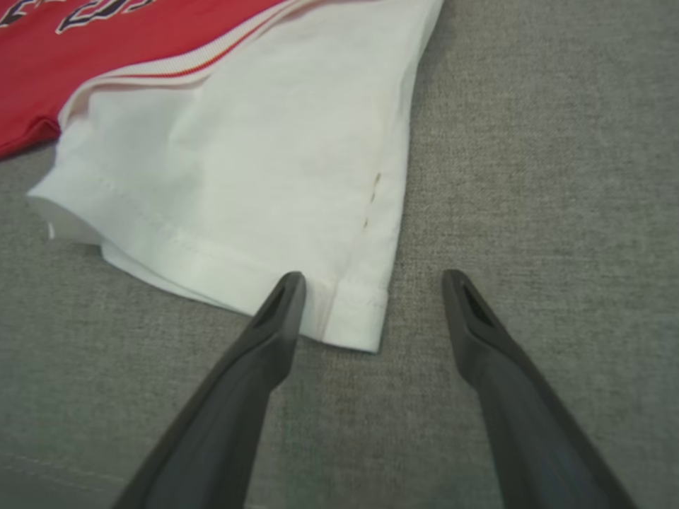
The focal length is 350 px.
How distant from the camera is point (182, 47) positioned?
0.153 m

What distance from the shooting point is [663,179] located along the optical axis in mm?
90

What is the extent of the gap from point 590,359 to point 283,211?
0.314 feet

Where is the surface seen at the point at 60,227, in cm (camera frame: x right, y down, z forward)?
(-9.0, -0.9, 11.5)

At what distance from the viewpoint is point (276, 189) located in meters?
0.118

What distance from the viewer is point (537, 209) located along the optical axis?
9.6cm

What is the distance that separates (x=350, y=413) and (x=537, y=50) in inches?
5.32

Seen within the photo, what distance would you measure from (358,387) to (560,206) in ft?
0.250

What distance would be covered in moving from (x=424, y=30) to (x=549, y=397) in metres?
0.115

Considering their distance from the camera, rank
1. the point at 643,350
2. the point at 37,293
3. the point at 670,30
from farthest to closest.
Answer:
the point at 37,293 > the point at 670,30 > the point at 643,350

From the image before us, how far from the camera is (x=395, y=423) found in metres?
0.090

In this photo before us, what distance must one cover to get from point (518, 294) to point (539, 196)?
0.030 m

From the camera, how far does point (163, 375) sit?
0.367 ft

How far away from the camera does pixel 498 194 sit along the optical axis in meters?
0.100

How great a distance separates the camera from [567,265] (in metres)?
0.089

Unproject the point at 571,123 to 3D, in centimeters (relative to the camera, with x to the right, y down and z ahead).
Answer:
(7.2, -4.1, 10.2)

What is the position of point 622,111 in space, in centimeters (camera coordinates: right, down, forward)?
(8.8, -4.4, 10.0)

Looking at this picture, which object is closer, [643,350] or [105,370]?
[643,350]

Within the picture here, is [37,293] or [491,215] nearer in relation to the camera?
[491,215]

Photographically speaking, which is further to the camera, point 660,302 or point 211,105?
point 211,105

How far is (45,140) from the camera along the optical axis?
159 millimetres

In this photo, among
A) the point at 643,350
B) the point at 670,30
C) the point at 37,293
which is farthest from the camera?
the point at 37,293

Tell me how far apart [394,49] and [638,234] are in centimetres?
9.3
